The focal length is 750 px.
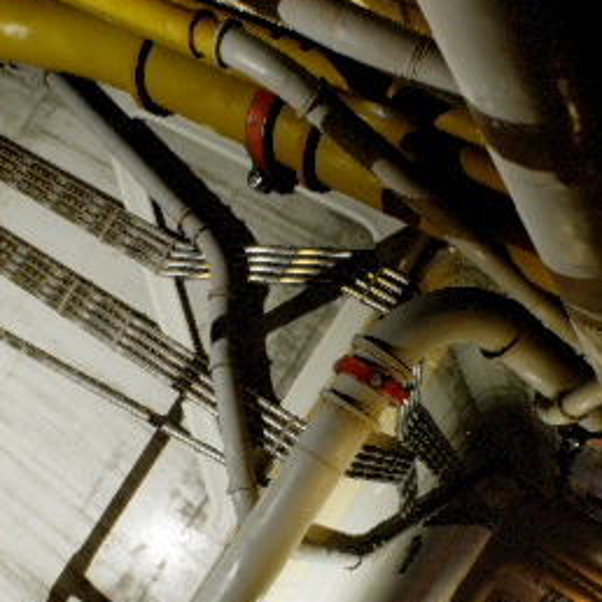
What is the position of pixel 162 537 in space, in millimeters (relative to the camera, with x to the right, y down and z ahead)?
(-1348, 2333, 7013)

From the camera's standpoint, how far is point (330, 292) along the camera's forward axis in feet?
24.3

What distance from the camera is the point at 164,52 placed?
7.94 m

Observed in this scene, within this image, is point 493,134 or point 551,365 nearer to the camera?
point 493,134

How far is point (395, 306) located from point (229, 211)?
86.6 inches

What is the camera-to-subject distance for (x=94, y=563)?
7.14 meters

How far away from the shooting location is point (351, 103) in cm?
651

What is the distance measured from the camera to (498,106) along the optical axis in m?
2.37

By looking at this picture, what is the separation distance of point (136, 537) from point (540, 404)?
4.27 meters

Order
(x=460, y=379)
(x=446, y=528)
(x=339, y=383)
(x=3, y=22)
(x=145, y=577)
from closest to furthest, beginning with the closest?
(x=339, y=383) < (x=145, y=577) < (x=3, y=22) < (x=460, y=379) < (x=446, y=528)

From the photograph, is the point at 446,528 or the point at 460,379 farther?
the point at 446,528

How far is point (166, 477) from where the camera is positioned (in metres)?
7.24

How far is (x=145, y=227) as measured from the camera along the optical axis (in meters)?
8.25

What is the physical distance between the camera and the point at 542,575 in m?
21.2

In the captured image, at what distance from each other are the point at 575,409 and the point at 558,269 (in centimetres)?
398

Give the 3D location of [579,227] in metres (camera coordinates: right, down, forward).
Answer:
(1.02, -0.24, 2.79)

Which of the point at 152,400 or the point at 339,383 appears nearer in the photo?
the point at 339,383

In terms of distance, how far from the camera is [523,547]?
22.4m

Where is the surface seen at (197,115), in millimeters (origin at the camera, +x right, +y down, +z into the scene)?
(-1015, -1750, 7875)

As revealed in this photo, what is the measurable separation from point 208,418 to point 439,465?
537cm

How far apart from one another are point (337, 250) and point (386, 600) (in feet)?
29.6

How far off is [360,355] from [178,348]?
2064 mm

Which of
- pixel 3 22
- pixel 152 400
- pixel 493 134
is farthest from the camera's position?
pixel 3 22
